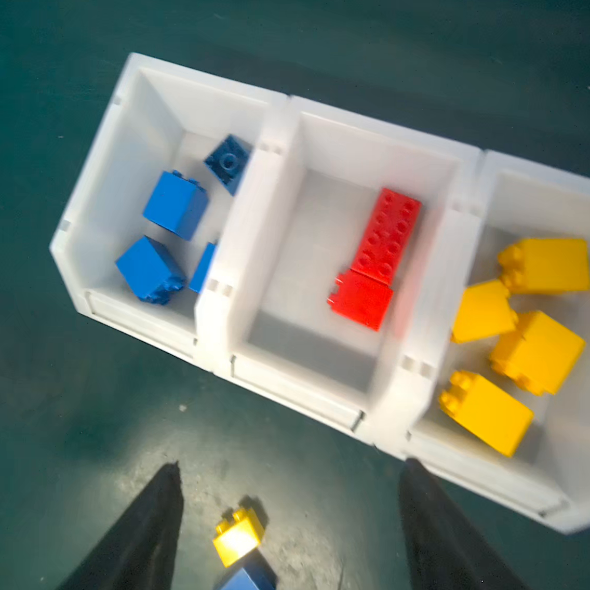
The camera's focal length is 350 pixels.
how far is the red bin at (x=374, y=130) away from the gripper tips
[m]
Approx. 0.194 m

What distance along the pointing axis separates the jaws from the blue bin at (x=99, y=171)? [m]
Approx. 0.184 m

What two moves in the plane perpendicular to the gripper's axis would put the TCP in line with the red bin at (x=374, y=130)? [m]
0.060 m right, 0.070 m up

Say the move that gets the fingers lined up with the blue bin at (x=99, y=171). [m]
0.121 m left, 0.045 m up

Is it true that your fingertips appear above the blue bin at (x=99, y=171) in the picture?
No

